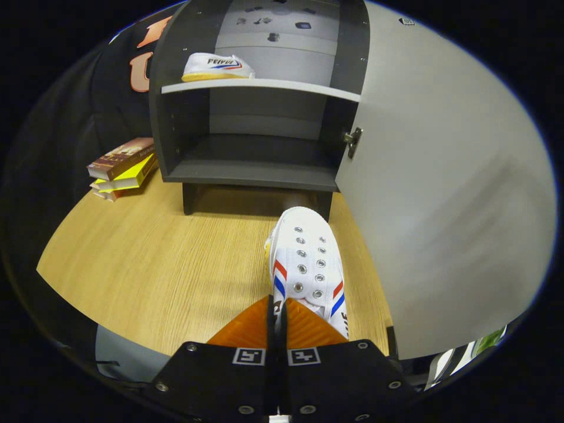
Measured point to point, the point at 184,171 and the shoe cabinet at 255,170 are 13.2 cm apart.
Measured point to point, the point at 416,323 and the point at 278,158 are 38.9 cm apart.
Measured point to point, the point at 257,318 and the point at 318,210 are 34.4 cm apart.
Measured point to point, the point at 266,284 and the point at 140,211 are 36.3 cm apart.
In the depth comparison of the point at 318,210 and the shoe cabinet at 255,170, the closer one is the shoe cabinet at 255,170.
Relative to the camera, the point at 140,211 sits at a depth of 38.0 cm.
